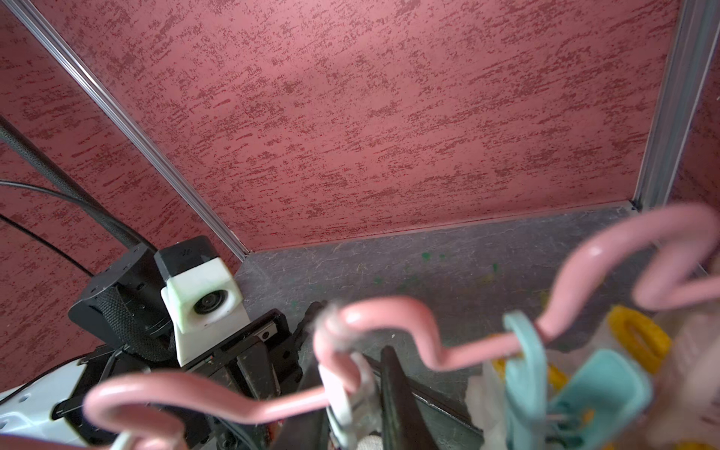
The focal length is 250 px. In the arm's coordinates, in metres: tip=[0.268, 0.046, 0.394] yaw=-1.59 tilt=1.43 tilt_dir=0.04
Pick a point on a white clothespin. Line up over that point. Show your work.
White clothespin: at (342, 396)
Going straight down, the gripper lands at: (357, 364)
Gap right in the picture ≈ 0.004 m
Gap up in the picture ≈ -0.018 m
Picture right, in the arm's axes = (cos(yaw), sin(yaw)) = (cos(-1.59), sin(-1.59)) = (-0.019, -1.000)
Picture up, in the arm's axes = (-sin(yaw), cos(yaw)) = (1.000, -0.019)
Move = gap right * picture right + gap up * picture up = 0.004 * (-0.019, -1.000) + (-0.018) * (1.000, -0.019) = (-0.018, -0.004) m
New position = tip + move = (0.268, 0.046) + (-0.018, -0.004) = (0.250, 0.042) m
Length of the move = sqrt((-0.018)^2 + (-0.004)^2) = 0.018 m
Lined up before the move (within 0.02 m)? 0.018 < 0.02, so yes
